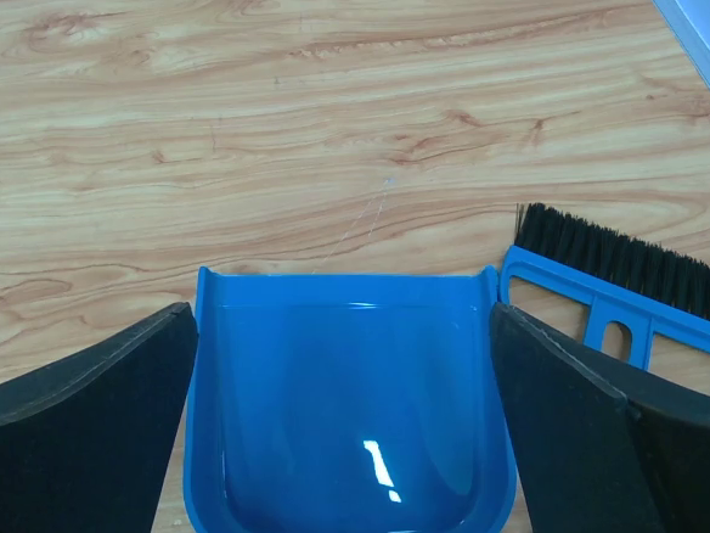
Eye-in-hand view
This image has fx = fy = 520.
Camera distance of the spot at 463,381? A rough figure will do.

8 inches

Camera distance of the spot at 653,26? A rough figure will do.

12 inches

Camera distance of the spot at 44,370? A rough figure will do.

4 inches

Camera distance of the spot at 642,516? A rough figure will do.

3 inches

